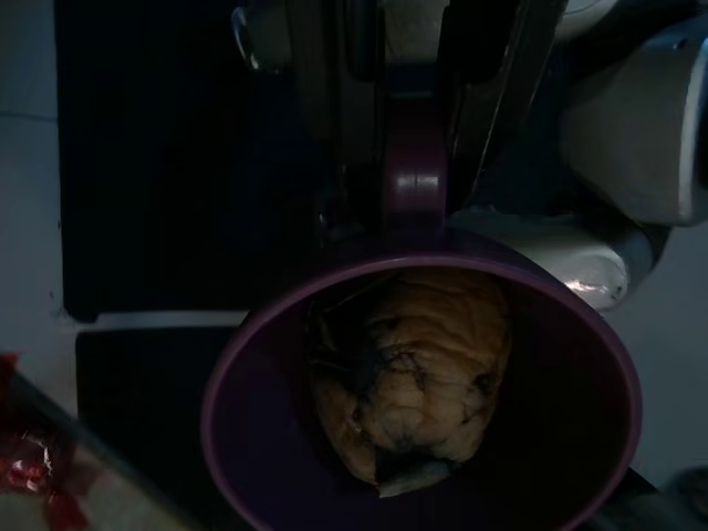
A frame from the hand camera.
What's the camera depth reading for the surface at column 418, row 195?
A. 24.2 centimetres
B. 7.6 centimetres
C. 13.6 centimetres
Answer: B.
What's the camera depth reading for the surface at column 134, row 322?
A. 129.0 centimetres
B. 83.3 centimetres
Answer: B.
What's the camera depth reading for the surface at column 52, row 250?
A. 72.5 centimetres
B. 34.0 centimetres
Answer: A.
What's the camera depth reading for the surface at column 440, row 141?
A. 7.6 centimetres
B. 15.9 centimetres
C. 3.6 centimetres
Answer: A.
What's the camera depth reading for the surface at column 66, row 313?
A. 27.8 centimetres
B. 129.9 centimetres
C. 77.7 centimetres
D. 46.4 centimetres
Answer: C.
What's the camera depth reading for the surface at column 413, row 174?
A. 7.5 centimetres
B. 12.8 centimetres
C. 4.4 centimetres
Answer: A.
Distance from the surface at column 413, row 174 to the surface at column 440, row 141?
Answer: 0.8 centimetres
So how far away from us is the surface at column 70, row 313 in this picture?
A. 55.1 centimetres
B. 77.9 centimetres
Answer: B.
